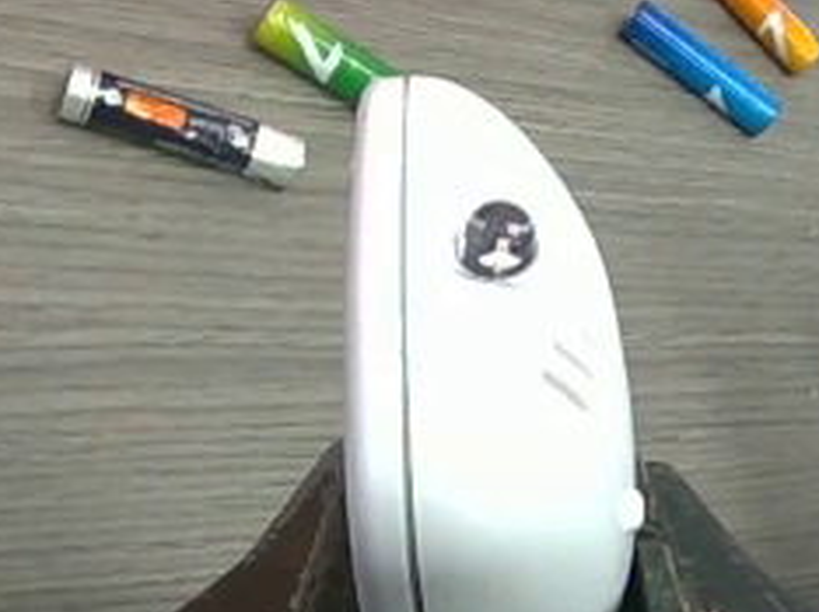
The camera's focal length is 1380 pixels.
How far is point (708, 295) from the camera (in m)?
0.300
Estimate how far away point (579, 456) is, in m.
0.089
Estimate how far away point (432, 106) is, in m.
0.100
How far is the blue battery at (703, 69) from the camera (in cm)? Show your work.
True size ~ 4.3 cm
Edge pixels: (632, 14), (772, 123)
Size in pixels = sqrt((772 - 632)**2 + (123 - 14)**2) = 177 px
Depth = focal length * true size / size in pixels = 1380 * 4.3 / 177 = 33.5 cm
